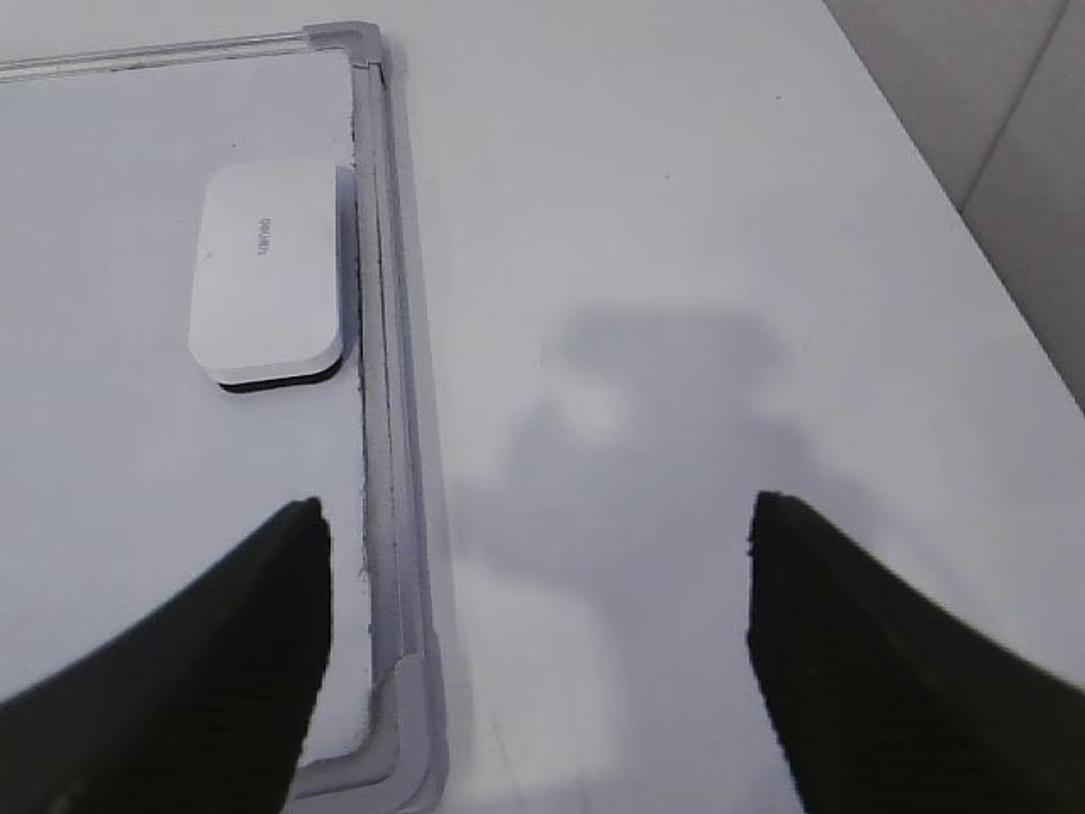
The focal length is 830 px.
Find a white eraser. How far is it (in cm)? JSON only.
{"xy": [265, 329], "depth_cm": 35.6}
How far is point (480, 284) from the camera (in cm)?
42.3
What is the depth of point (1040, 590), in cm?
32.4
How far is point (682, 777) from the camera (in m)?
0.287
